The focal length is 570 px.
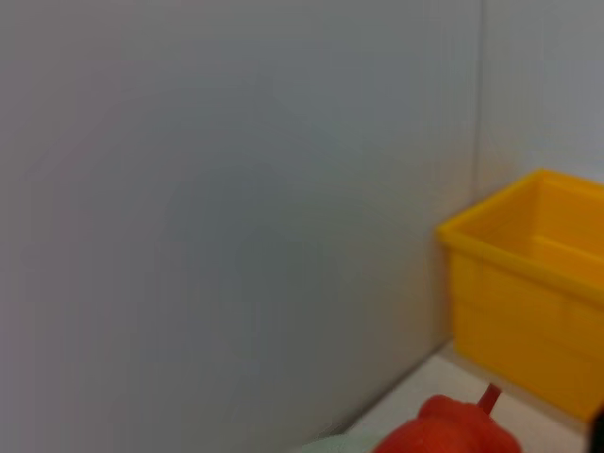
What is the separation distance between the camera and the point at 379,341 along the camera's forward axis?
16.15 inches

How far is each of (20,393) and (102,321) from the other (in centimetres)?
4.1

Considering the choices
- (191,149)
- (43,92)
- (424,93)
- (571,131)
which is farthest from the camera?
(571,131)

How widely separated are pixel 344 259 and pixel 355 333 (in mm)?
62

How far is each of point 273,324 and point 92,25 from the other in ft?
0.597

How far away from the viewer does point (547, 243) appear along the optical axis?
49.3 cm

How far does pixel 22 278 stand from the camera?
217 mm

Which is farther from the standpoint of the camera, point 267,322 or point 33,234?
point 267,322

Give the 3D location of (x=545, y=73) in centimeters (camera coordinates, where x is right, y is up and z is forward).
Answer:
(20.2, 12.6, 46.9)

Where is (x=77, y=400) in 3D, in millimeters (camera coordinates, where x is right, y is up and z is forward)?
(-94, -74, 250)

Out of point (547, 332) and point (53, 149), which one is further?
point (547, 332)

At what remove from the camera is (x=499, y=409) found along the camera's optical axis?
16.39 inches

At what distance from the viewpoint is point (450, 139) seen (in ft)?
1.298

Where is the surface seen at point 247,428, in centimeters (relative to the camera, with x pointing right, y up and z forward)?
(-2.8, -11.6, 33.6)

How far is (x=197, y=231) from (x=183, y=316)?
43mm

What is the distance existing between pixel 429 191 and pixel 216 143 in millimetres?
189

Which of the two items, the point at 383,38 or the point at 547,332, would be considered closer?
the point at 383,38

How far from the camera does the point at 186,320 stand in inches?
10.95

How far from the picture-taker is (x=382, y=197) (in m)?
0.361

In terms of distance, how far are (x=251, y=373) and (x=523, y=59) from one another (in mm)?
307

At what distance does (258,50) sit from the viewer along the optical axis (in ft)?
0.851

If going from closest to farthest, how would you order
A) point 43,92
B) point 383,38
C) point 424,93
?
point 43,92 < point 383,38 < point 424,93

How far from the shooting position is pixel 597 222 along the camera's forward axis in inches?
17.88
